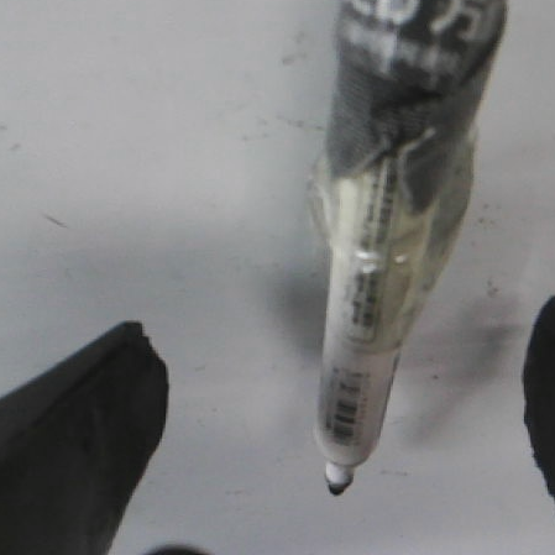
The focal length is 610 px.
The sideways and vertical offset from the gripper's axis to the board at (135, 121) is 3.7 cm to the left and 5.2 cm up.
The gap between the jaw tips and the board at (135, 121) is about 6.5 cm.
